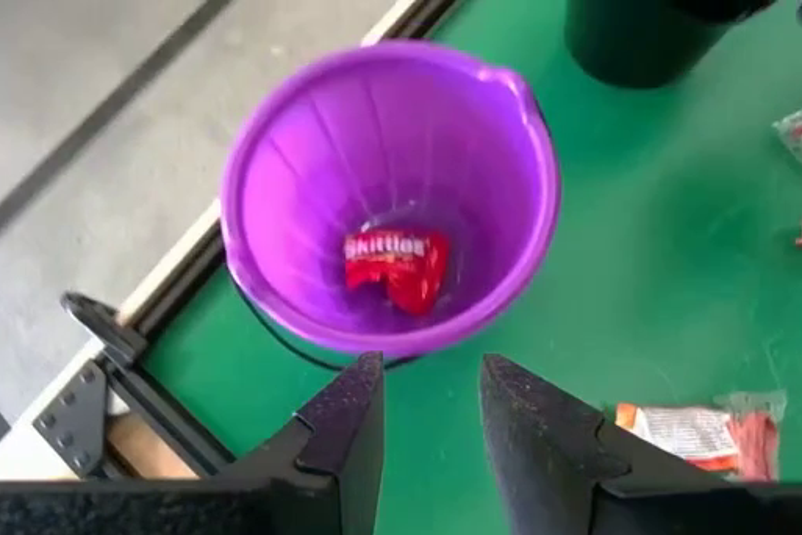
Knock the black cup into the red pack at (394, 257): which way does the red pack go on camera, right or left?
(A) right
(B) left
(B) left
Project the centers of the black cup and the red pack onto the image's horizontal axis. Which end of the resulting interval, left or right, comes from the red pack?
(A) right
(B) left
(B) left
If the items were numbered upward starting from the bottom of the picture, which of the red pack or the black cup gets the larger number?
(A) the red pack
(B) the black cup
(B) the black cup
